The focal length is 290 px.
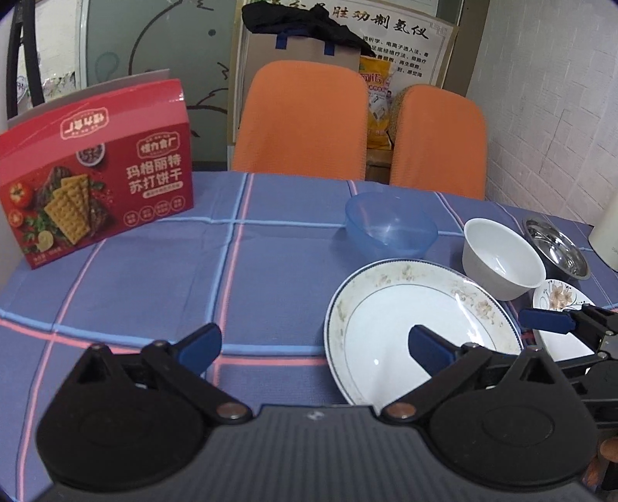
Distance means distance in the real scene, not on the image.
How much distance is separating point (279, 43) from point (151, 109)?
2.710 ft

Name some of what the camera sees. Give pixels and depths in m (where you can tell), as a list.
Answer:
- blue checked tablecloth (154, 278): 0.232 m
- cream container (606, 231)
- red cracker box (96, 192): 0.222 m

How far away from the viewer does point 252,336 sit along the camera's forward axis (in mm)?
209

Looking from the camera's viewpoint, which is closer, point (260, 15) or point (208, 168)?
point (260, 15)

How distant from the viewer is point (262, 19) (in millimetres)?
739

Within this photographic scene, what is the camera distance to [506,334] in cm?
21.0

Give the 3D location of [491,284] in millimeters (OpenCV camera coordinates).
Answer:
(175, 28, 254)

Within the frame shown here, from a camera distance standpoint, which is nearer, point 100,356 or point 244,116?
point 100,356

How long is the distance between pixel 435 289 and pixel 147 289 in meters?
0.264

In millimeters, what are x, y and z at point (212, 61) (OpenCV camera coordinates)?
(-464, -856, 985)

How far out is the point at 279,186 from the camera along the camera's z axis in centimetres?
38.0

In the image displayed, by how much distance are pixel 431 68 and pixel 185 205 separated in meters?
1.276

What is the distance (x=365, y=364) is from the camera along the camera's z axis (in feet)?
0.649

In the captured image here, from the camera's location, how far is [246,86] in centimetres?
91.4

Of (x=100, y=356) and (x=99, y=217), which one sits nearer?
(x=100, y=356)

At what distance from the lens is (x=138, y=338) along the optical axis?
18.6 cm

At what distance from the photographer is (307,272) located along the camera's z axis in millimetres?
269

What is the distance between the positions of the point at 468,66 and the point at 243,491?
5.018ft
